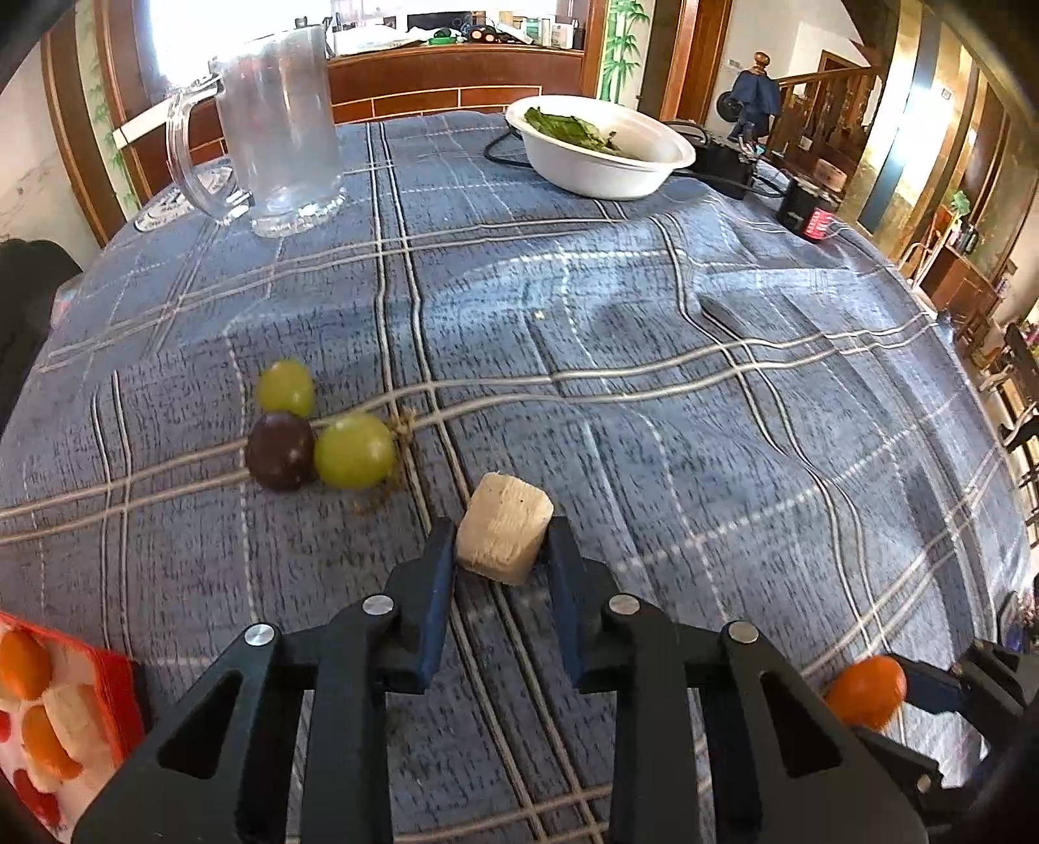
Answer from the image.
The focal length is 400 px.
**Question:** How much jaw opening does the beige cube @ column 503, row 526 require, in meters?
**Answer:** About 0.023 meters.

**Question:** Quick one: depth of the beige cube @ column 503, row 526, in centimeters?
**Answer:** About 10.9 centimeters.

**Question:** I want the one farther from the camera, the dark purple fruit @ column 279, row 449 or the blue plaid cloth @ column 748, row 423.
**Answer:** The blue plaid cloth.

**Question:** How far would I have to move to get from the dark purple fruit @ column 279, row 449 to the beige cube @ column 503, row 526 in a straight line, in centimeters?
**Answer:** About 7.8 centimeters.

